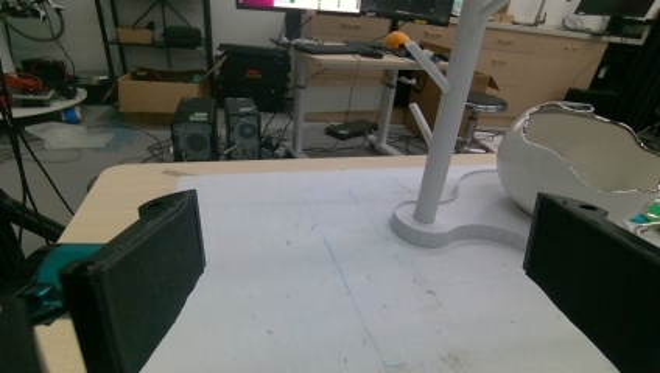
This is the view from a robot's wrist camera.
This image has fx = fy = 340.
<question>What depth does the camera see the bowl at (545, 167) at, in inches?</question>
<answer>Approximately 11.6 inches.</answer>
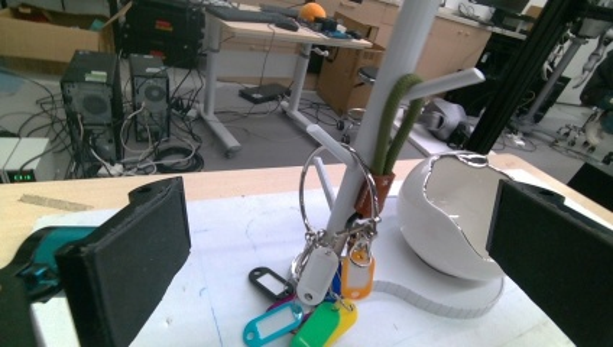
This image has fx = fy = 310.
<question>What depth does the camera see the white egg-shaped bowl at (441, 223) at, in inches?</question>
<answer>Approximately 10.8 inches.</answer>
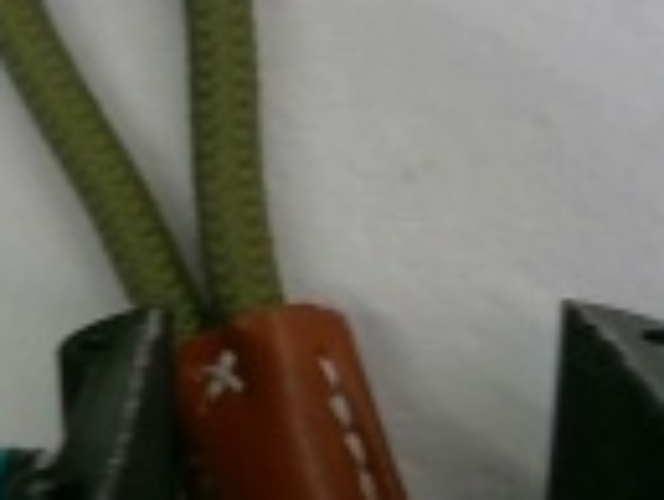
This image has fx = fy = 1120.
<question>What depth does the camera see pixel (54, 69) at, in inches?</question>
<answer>Approximately 4.7 inches.</answer>
